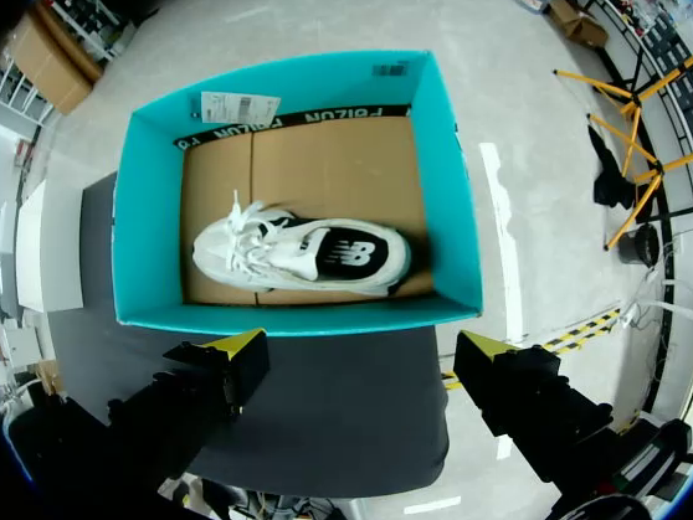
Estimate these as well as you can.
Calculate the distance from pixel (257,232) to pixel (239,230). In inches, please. 0.9 in
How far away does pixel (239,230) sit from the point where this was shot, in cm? 28.6 cm
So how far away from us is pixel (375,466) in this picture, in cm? 35.5 cm
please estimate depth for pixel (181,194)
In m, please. 0.380 m
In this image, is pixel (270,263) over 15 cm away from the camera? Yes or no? yes
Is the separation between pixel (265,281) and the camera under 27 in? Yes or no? yes
